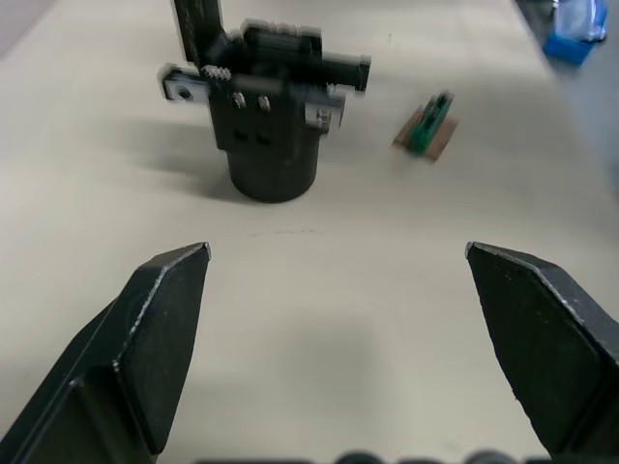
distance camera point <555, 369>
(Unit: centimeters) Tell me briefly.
Point <555, 369> appears at a camera distance of 6.7 centimeters.
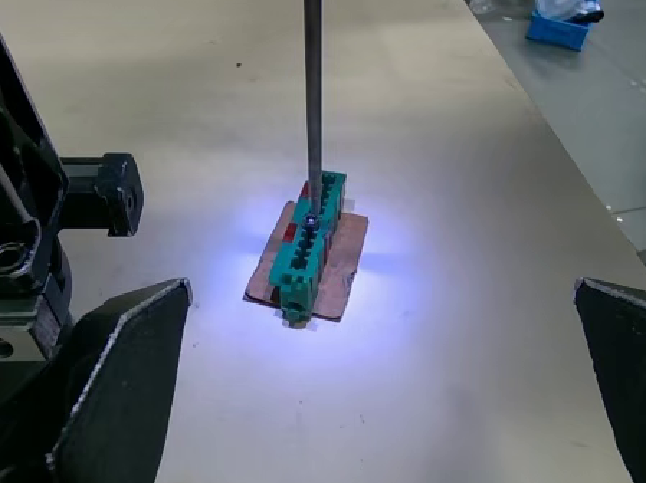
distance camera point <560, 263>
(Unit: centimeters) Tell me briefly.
Point <560, 263> appears at a camera distance of 16.6 centimeters.
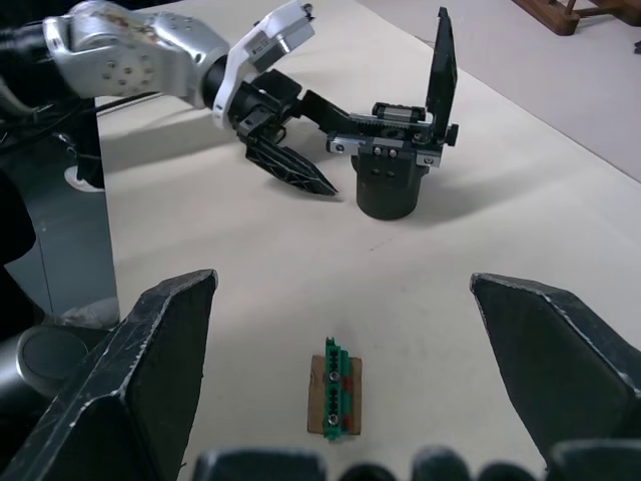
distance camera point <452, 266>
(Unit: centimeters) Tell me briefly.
Point <452, 266> appears at a camera distance of 26.0 centimeters.
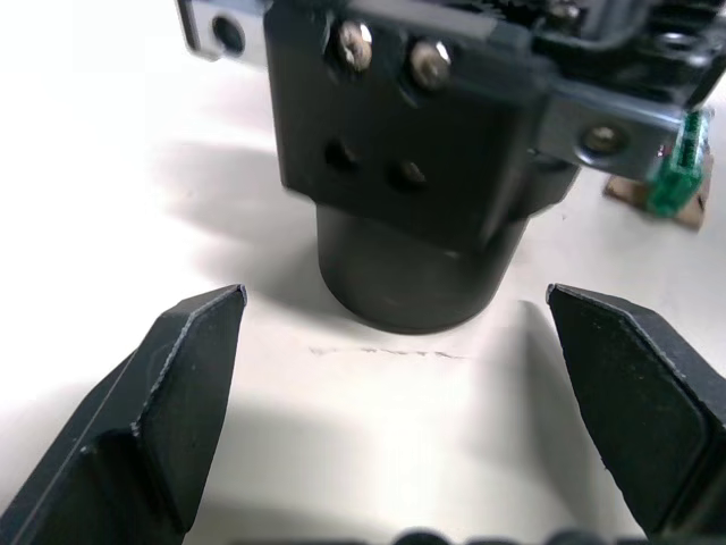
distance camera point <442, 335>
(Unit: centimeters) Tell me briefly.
Point <442, 335> appears at a camera distance of 10.1 centimeters.
